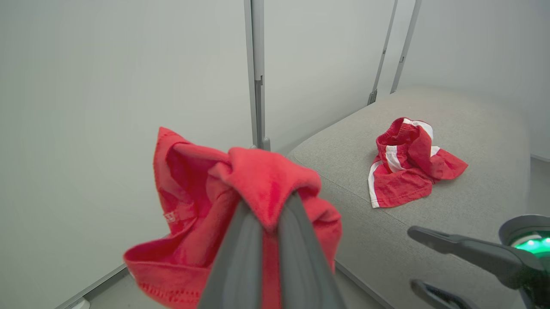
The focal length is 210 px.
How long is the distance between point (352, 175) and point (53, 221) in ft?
2.290

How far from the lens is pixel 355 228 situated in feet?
1.561

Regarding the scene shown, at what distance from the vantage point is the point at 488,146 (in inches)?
22.97

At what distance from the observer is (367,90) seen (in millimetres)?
1468

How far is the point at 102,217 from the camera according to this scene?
0.527 meters

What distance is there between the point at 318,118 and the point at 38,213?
107.2cm

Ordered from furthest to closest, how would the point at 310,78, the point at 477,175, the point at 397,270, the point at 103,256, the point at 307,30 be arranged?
1. the point at 310,78
2. the point at 307,30
3. the point at 103,256
4. the point at 477,175
5. the point at 397,270

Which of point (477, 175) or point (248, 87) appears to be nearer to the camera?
point (477, 175)

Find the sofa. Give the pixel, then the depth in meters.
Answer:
(472, 128), 0.677 meters

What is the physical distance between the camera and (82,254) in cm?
51.9

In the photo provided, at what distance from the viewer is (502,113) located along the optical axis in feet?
2.645

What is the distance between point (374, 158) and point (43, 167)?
742 mm

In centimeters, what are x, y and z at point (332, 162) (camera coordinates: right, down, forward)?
(15.8, 4.2, 56.0)

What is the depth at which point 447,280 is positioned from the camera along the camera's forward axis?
358 millimetres

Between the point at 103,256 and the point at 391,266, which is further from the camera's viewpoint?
the point at 103,256

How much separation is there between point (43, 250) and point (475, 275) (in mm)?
882

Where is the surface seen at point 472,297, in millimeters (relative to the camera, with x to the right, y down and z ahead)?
(344, 261, 337)

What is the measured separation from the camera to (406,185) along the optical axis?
0.440 metres
